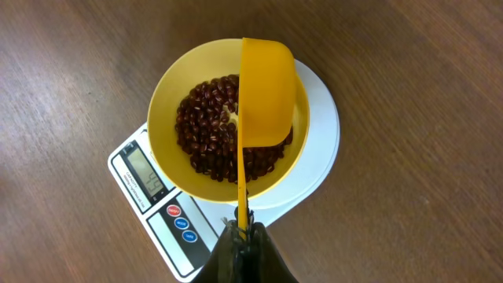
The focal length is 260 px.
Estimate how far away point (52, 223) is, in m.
0.286
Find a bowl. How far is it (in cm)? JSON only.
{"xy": [210, 62], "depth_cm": 20.4}
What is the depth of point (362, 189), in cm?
24.2
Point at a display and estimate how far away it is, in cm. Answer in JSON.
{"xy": [152, 184], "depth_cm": 25.4}
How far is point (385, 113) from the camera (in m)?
0.247
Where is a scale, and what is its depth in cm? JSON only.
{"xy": [181, 218], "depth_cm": 24.4}
